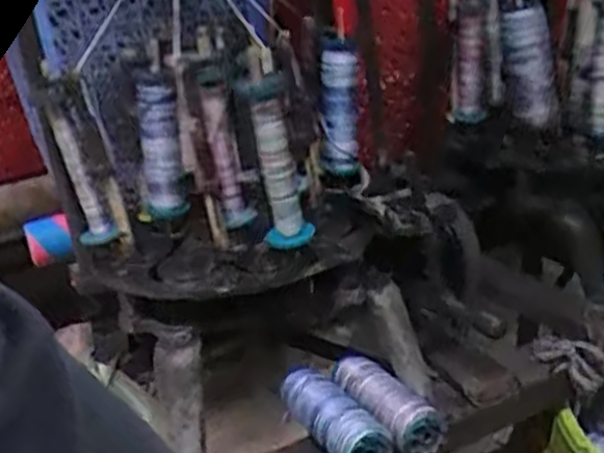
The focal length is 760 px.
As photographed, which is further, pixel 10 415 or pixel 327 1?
pixel 327 1

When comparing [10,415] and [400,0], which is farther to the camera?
[400,0]

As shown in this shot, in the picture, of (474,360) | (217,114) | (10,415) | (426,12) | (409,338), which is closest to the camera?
(10,415)

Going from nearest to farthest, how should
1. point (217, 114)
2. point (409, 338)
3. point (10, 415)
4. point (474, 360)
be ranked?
1. point (10, 415)
2. point (217, 114)
3. point (409, 338)
4. point (474, 360)

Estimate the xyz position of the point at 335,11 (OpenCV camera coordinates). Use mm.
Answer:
(35, -223, 795)

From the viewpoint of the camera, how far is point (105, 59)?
3.024ft

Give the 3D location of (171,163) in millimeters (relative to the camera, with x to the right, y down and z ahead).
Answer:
(-132, -63, 774)

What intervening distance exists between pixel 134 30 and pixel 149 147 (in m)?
0.182

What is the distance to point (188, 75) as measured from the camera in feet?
2.329

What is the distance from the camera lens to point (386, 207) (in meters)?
0.773

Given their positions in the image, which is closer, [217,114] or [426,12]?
[217,114]

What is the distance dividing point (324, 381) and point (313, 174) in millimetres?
224

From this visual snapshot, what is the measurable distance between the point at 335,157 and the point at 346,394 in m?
0.251

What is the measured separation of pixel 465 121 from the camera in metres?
0.955

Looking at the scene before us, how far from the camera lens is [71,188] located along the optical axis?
2.466 feet

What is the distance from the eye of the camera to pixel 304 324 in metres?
0.791

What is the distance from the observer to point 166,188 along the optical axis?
78.1 cm

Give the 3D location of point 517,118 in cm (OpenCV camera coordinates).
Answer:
(27.3, -13.6, 96.2)

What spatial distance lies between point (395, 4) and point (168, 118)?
365 millimetres

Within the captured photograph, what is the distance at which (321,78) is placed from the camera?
0.815m

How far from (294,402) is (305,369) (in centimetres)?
3.6

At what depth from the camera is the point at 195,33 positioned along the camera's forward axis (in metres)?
0.793

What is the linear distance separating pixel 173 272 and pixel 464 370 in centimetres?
34.1
